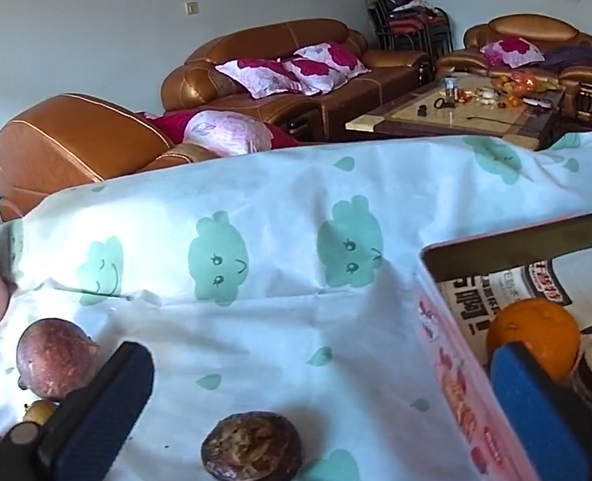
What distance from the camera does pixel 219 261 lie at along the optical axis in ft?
0.918

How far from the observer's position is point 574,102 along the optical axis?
2488 mm

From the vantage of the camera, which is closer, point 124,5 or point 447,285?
point 447,285

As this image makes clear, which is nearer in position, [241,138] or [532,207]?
[532,207]

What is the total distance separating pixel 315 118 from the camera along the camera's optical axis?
86.85 inches

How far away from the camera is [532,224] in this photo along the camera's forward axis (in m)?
0.207

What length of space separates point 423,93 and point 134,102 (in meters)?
1.735

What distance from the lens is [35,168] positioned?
1149 millimetres

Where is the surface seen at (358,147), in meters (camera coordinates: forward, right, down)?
(0.281, 0.043, -0.065)

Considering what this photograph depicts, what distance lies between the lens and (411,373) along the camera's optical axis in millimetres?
193

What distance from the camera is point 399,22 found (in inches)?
137.41

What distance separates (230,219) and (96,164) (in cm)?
89.2

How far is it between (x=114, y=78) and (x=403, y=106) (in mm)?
1699

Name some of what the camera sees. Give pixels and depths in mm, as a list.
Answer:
- purple passion fruit (55,357): 183 mm
- dark wrinkled fruit (252,449): 150 mm
- pink tin box (457,373): 155 mm

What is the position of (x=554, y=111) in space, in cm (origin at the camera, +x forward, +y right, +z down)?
(158.5, 121.5, -60.8)

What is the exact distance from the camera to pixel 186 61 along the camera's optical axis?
2496 mm

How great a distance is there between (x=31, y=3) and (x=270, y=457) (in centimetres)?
247.7

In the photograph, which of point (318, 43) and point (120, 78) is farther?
point (318, 43)
